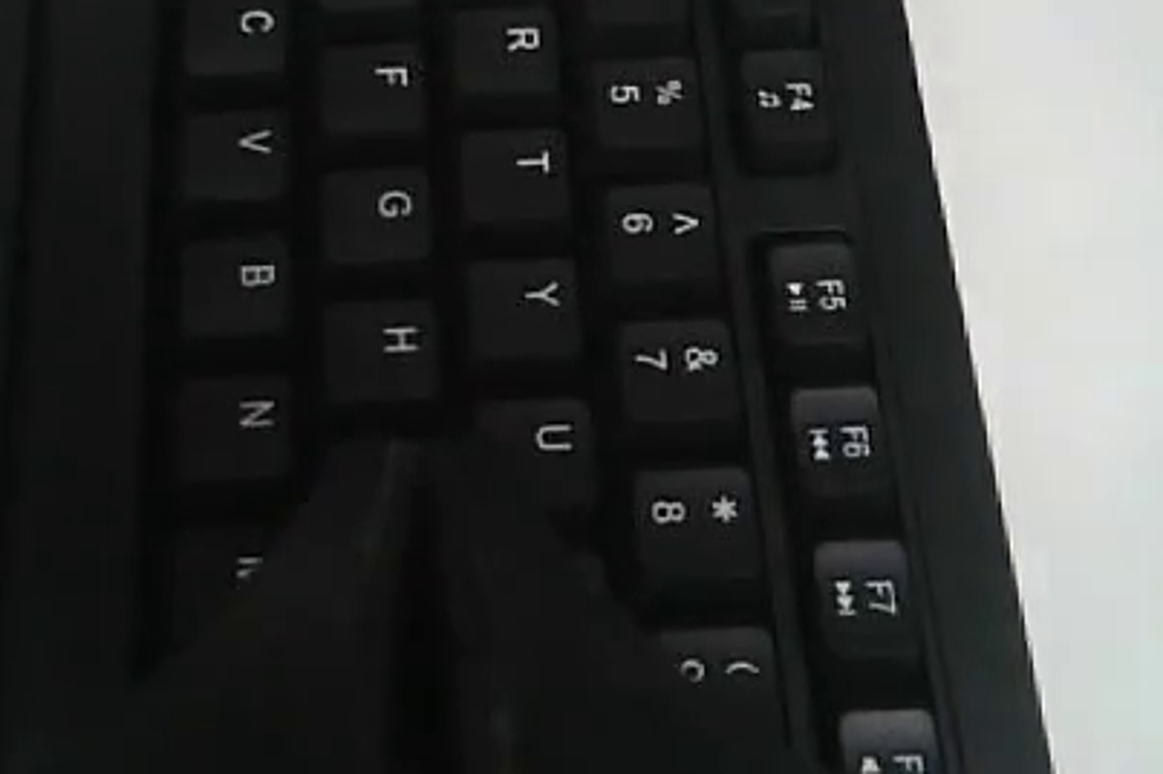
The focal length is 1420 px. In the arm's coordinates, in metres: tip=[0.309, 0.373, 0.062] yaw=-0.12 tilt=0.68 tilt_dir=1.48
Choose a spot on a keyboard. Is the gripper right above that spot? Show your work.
Keyboard: pixel (347, 12)
Going straight down, the gripper lands at: (411, 641)
Offset right in the image ≈ -0.010 m
Offset up in the image ≈ 0.086 m
Image right, in the arm's axes = (cos(yaw), sin(yaw)) = (cos(-0.12), sin(-0.12)) = (0.993, -0.120)
Image up, in the arm's axes = (-sin(yaw), cos(yaw)) = (0.120, 0.993)
Move = offset right × image right + offset up × image up = -0.010 × (0.993, -0.120) + 0.086 × (0.120, 0.993) = (0.000, 0.087) m
New position = tip + move = (0.309, 0.373) + (0.000, 0.087) = (0.309, 0.460) m
Length of the move = √(0.000² + 0.087²) = 0.087 m
Lined up (within 0.02 m)? 0.087 ≥ 0.02, so no
